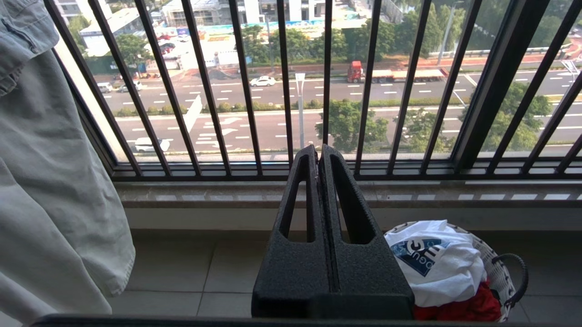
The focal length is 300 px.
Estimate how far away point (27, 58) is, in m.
0.437
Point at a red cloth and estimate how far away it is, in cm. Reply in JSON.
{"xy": [479, 309], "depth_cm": 74.6}
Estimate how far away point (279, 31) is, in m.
0.826
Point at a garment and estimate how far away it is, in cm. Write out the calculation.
Pixel: (437, 255)
Edge pixels: (421, 221), (457, 300)
Size in pixels = sqrt((457 - 421)^2 + (300 - 221)^2) = 87 px
True size: about 23.9 cm
Distance = focal length * true size / size in pixels = 300 * 23.9 / 87 = 82.4 cm
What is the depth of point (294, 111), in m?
1.013
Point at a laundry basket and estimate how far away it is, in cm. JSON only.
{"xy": [498, 273], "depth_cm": 84.4}
